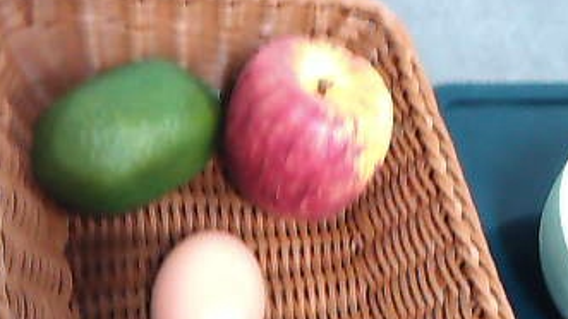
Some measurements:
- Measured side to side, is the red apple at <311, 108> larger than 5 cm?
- yes
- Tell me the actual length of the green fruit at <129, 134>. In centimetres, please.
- approximately 7.9 cm
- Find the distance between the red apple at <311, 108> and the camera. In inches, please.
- approximately 12.1 in
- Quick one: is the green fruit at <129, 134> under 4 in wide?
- yes
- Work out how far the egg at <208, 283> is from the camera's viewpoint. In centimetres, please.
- approximately 29.6 cm
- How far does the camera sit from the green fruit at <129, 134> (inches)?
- approximately 11.7 in
